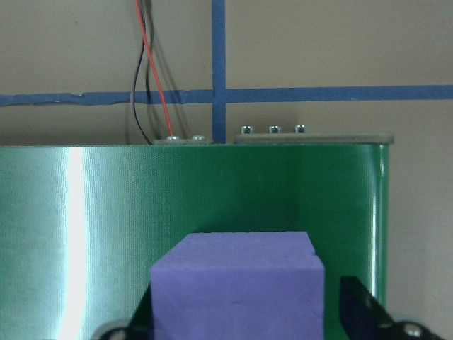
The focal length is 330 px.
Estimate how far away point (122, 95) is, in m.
0.248
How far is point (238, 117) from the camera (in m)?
0.239
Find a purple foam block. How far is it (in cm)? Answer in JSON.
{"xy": [224, 286], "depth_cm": 12.5}
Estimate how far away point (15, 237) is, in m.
0.182
